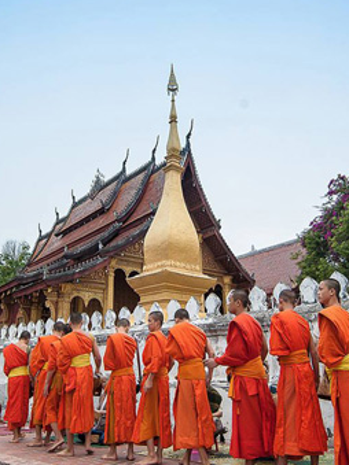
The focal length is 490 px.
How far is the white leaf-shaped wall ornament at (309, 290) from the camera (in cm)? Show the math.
Edges: (308, 276), (308, 303)
Physical size: about 25.5 cm
Size in the image = 303 - 276 = 27 px
Distance from the camera = focal length * physical size / size in the image = 490 * 25.5 / 27 = 462.8 cm
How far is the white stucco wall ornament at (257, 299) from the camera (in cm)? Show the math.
Edges: (256, 285), (256, 311)
Physical size: about 26.6 cm
Size in the image = 311 - 285 = 26 px
Distance from the camera = focal length * physical size / size in the image = 490 * 26.6 / 26 = 501.3 cm
